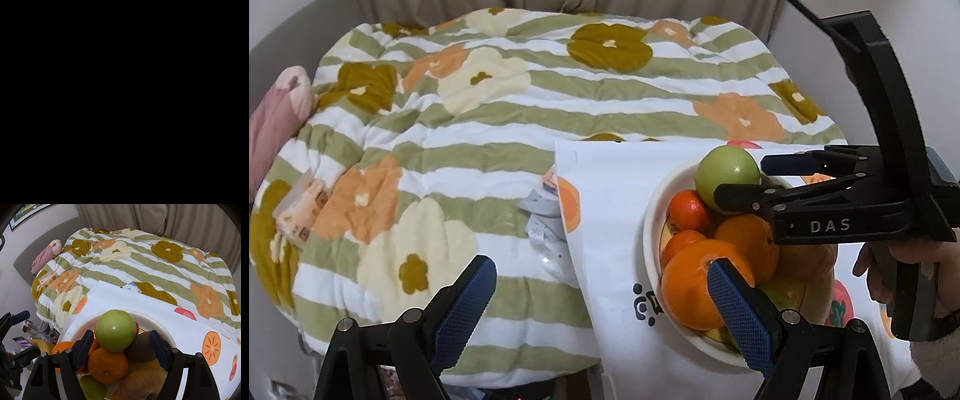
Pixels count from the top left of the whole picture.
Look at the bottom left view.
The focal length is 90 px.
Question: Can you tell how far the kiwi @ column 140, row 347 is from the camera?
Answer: That's 11.7 cm.

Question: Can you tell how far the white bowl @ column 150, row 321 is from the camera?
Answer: That's 14.4 cm.

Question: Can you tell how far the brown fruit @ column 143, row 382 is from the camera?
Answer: That's 7.2 cm.

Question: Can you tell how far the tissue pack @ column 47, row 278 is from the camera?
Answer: That's 51.6 cm.

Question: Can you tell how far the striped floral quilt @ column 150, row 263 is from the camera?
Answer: That's 53.4 cm.

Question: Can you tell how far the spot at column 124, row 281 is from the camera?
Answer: That's 50.0 cm.

